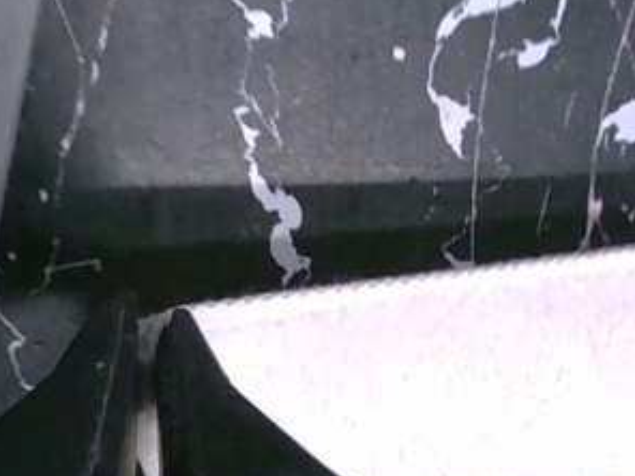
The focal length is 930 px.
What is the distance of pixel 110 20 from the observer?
15.3cm

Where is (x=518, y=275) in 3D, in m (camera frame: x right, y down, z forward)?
(0.042, 0.008, 0.208)

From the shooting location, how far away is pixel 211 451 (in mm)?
85

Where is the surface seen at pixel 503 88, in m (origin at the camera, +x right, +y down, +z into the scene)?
(0.035, -0.029, 0.188)

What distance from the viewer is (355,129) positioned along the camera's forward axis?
0.588ft

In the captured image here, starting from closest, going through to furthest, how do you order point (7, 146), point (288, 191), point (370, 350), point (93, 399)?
point (93, 399)
point (7, 146)
point (288, 191)
point (370, 350)

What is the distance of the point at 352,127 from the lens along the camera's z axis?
17.9cm

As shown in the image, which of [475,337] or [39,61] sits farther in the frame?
[475,337]

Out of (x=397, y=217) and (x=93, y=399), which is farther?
(x=397, y=217)

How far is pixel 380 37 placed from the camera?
0.570ft

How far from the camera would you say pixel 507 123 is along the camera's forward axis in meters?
0.191

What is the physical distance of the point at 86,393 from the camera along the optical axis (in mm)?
98

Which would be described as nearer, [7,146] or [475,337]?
[7,146]

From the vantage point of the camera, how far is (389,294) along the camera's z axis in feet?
0.648

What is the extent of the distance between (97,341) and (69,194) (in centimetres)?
5.3

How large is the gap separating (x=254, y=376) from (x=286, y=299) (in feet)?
0.060

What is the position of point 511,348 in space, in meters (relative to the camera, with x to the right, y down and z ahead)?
(0.042, 0.024, 0.216)

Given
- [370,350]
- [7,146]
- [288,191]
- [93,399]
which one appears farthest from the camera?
[370,350]

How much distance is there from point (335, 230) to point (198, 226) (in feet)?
0.092

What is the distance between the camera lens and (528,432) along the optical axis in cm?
22.7

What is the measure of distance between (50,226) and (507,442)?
0.396ft

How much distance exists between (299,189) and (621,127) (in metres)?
0.070

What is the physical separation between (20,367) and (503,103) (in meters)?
0.107
